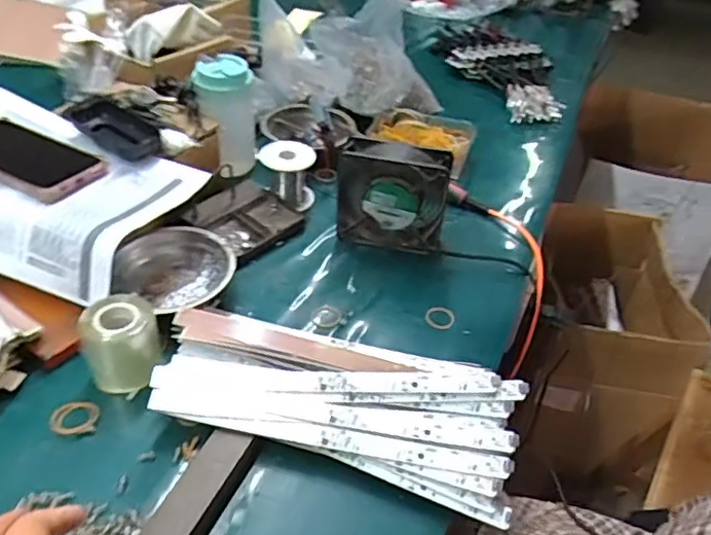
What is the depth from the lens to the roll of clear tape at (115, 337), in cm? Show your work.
Opposite edges: (120, 294), (120, 394)
True size parallel to the image plane ≈ 8.7 cm
Size in pixels = 394 − 294 = 100 px
Focal length ≈ 610 px
Distance from the camera = focal length × true size ÷ size in pixels = 610 × 8.7 ÷ 100 = 53.1 cm
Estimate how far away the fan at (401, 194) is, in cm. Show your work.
Opposite edges: (336, 182), (450, 182)
True size parallel to the image plane ≈ 12.7 cm
Size in pixels = 450 − 336 = 114 px
Distance from the camera = focal length × true size ÷ size in pixels = 610 × 12.7 ÷ 114 = 68.0 cm
